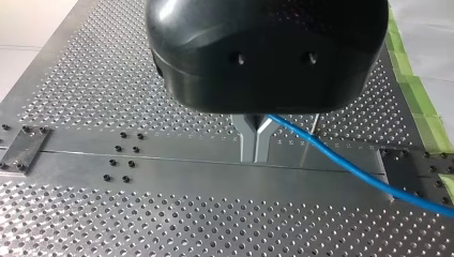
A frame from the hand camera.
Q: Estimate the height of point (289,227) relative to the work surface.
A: Approximately 0.0 in
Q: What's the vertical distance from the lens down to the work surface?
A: Approximately 17.3 in
